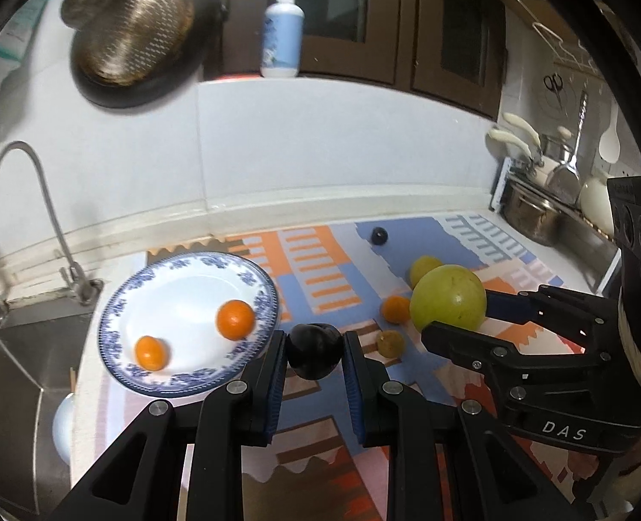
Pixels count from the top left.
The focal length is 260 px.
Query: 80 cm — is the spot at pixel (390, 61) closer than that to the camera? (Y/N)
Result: Y
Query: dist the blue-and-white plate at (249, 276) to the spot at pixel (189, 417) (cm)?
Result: 25.8 cm
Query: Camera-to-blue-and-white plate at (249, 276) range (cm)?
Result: 31.6 cm
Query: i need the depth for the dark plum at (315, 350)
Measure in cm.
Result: 10.5 cm
